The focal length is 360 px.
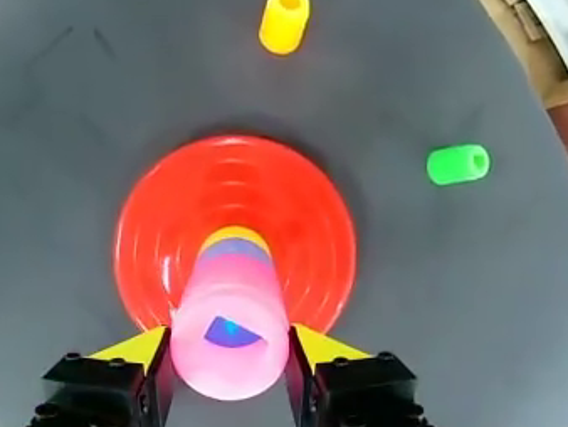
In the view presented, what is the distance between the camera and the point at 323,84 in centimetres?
25.3

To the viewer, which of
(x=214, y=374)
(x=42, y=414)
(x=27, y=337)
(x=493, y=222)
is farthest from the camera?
(x=493, y=222)

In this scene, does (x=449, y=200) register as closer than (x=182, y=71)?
No

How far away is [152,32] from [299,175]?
158mm

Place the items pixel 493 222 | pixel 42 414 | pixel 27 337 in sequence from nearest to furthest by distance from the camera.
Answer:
1. pixel 42 414
2. pixel 27 337
3. pixel 493 222

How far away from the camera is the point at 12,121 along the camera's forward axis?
222 millimetres

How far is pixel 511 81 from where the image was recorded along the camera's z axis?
0.28 m

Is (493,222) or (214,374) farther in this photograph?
(493,222)

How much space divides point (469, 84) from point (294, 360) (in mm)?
280

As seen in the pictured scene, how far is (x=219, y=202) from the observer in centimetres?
22.6

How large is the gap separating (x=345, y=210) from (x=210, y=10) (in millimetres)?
182

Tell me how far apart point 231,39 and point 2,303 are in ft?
0.96

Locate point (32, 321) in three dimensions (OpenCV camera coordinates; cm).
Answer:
(-20.6, 9.4, 23.2)

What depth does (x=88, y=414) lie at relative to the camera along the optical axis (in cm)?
6.5

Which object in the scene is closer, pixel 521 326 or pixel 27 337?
pixel 27 337

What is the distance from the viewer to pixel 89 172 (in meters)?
0.23

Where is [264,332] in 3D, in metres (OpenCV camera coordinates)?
(-0.005, 0.037, 0.106)

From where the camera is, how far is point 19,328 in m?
0.23

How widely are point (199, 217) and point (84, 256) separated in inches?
3.92

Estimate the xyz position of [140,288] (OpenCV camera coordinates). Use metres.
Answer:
(-0.096, 0.051, 0.223)

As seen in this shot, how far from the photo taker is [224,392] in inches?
4.11

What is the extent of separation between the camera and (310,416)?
0.09m

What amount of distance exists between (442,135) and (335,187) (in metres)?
0.10
